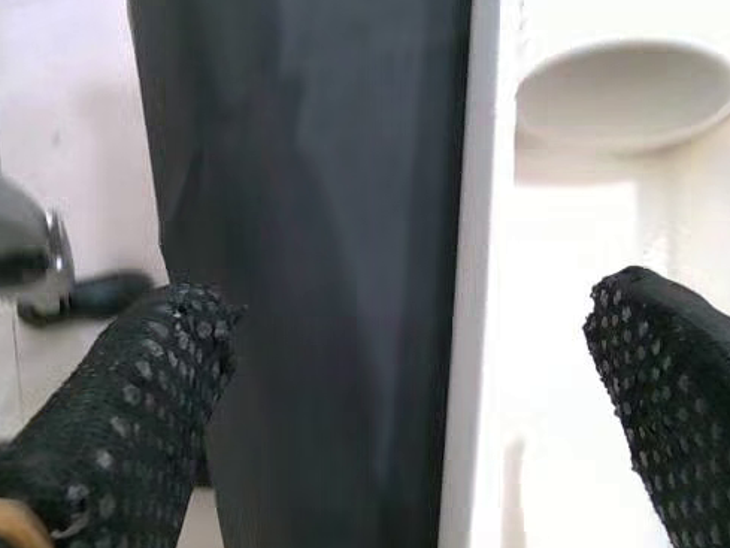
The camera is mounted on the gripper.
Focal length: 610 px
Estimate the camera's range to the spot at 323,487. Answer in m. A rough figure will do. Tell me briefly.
Looks like 0.16 metres.
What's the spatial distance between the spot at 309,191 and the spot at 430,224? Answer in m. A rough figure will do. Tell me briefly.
Somewhere around 0.03 metres.
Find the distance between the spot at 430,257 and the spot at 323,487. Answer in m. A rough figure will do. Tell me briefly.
0.07 metres
